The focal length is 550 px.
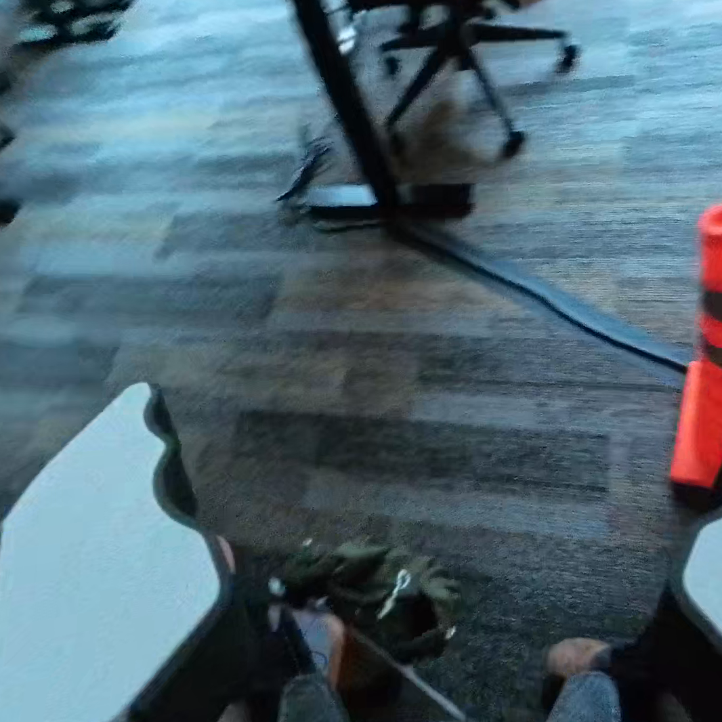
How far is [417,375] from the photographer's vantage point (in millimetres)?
1464

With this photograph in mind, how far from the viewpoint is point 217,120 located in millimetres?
2277

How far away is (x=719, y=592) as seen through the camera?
6.1 centimetres

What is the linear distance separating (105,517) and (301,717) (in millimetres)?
46

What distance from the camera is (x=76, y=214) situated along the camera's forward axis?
2299 millimetres

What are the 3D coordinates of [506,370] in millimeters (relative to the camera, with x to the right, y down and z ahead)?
(395, 31, 1376)

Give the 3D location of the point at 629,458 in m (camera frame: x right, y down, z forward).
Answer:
(0.633, 0.230, 1.163)

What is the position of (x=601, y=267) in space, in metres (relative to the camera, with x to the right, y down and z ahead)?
(0.671, -0.251, 1.410)

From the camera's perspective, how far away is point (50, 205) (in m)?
2.372

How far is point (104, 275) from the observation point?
6.832 feet

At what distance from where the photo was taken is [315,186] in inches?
76.36

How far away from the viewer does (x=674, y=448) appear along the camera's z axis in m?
1.114

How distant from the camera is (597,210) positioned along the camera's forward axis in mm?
1492
